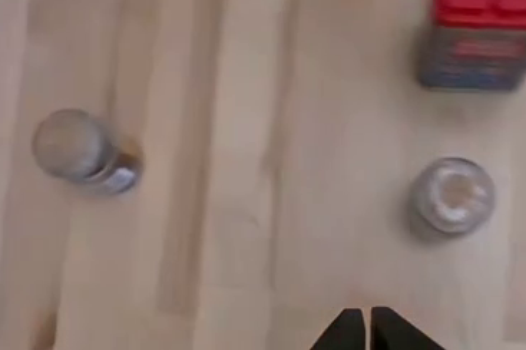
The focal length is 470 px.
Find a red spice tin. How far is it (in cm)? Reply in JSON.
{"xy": [498, 22], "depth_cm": 20.6}
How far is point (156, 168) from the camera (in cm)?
30.0
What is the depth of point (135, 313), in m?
0.295
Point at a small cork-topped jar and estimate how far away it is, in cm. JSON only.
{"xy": [453, 195], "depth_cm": 22.1}
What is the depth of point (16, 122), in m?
0.312
